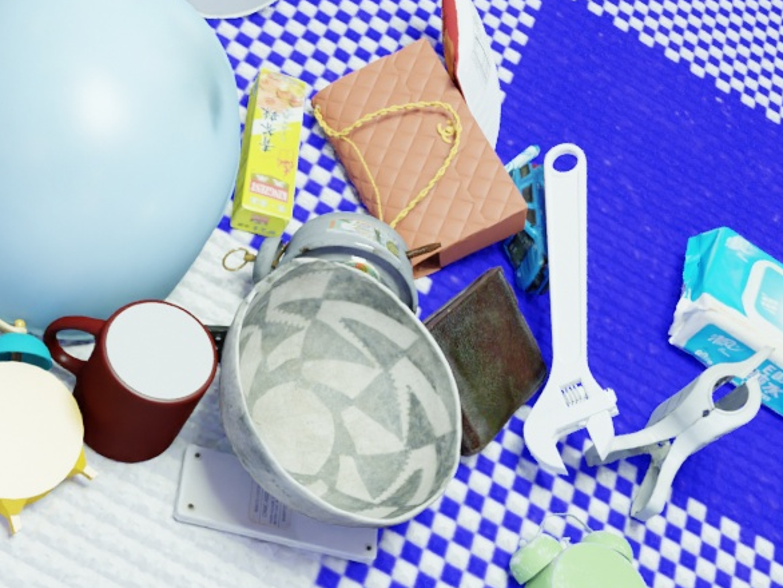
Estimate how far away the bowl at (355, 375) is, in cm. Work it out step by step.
Edges: (328, 257), (328, 522)
True span parallel to the image plane: about 17.1 cm
Apparent span = 522 - 257 = 265 px
Focal length: about 1230 px
Depth = focal length * true span / apparent span = 1230 * 17.1 / 265 = 79.4 cm
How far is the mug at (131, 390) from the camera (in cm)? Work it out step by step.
Edges: (46, 347), (218, 347)
True span parallel to the image plane: about 10.7 cm
Apparent span = 218 - 46 = 172 px
Depth = focal length * true span / apparent span = 1230 * 10.7 / 172 = 76.5 cm
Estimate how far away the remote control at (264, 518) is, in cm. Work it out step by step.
Edges: (177, 485), (379, 533)
True span parallel to the image plane: about 13.5 cm
Apparent span = sqrt((379 - 177)^2 + (533 - 485)^2) = 208 px
Depth = focal length * true span / apparent span = 1230 * 13.5 / 208 = 79.8 cm
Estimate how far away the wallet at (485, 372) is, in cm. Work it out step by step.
Edges: (498, 267), (462, 454)
True span parallel to the image plane: about 14.0 cm
Apparent span = sqrt((498 - 462)^2 + (454 - 267)^2) = 190 px
Depth = focal length * true span / apparent span = 1230 * 14.0 / 190 = 90.6 cm
